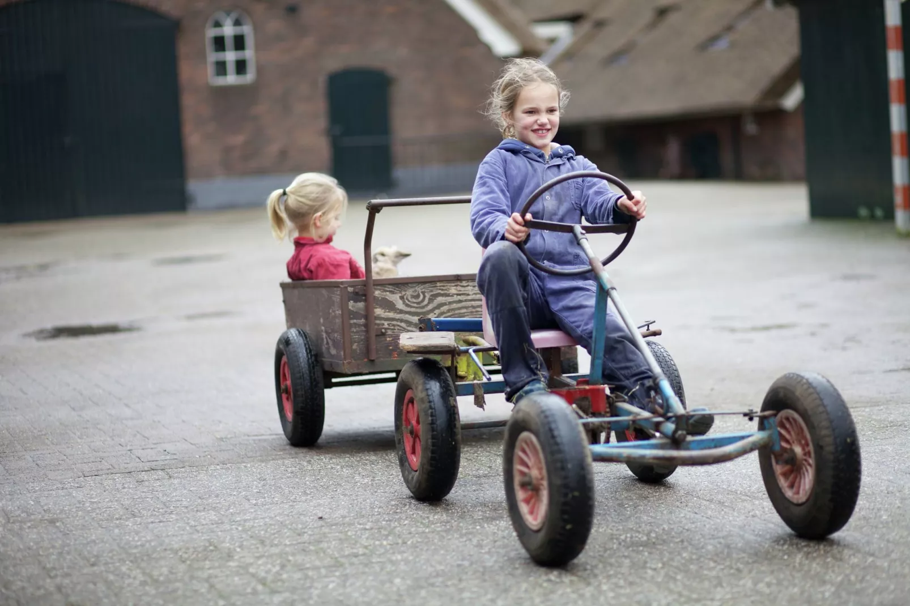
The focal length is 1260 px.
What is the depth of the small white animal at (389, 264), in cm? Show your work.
Opposite edges: (372, 254), (411, 254)
Actual span ~ 21.3 cm
Apparent span = 411 - 372 = 39 px
Depth = focal length * actual span / apparent span = 1260 * 21.3 / 39 = 688.2 cm
